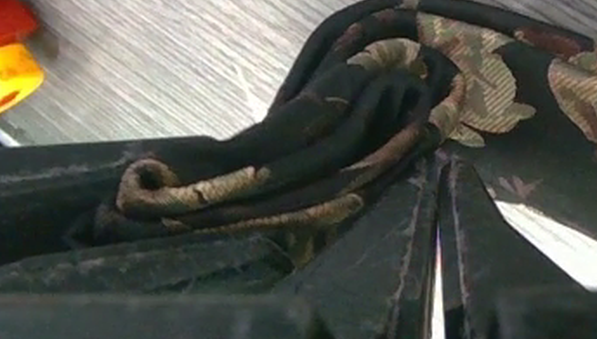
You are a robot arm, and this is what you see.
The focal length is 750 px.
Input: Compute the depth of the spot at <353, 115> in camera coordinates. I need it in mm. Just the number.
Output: 126
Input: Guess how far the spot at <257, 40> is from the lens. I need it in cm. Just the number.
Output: 20
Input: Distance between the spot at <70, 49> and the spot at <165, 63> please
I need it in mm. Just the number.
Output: 49
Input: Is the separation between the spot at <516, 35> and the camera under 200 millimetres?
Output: yes
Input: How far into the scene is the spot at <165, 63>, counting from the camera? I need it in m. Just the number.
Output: 0.23
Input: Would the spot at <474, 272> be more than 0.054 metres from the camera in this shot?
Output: yes
